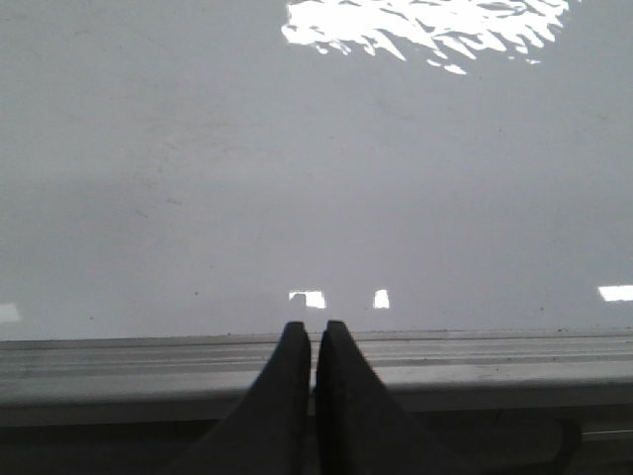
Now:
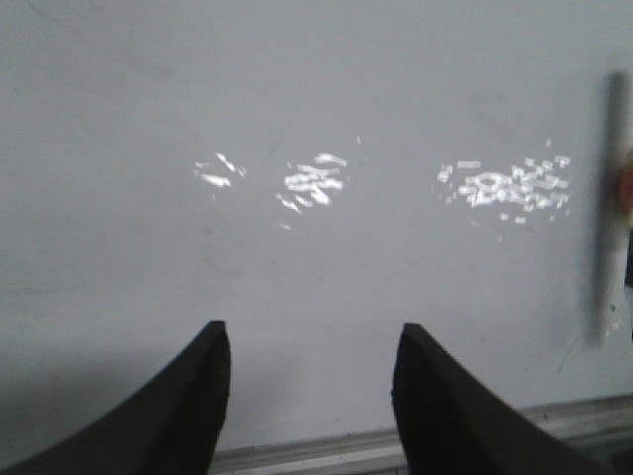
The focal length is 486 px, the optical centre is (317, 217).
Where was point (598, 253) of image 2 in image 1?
out of view
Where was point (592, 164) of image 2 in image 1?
out of view
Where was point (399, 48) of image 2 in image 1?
out of view
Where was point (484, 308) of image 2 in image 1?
out of view
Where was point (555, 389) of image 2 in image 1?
out of view
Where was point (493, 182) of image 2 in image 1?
out of view
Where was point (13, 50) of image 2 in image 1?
out of view
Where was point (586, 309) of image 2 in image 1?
out of view
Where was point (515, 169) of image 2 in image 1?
out of view
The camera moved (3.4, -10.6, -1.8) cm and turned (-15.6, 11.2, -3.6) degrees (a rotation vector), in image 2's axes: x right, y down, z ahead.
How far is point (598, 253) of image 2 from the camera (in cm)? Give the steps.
Same point in image 1: out of view, so can't triangulate
Depth ≈ 27.4 cm
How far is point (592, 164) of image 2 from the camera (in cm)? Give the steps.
Same point in image 1: out of view, so can't triangulate
Depth ≈ 26.5 cm
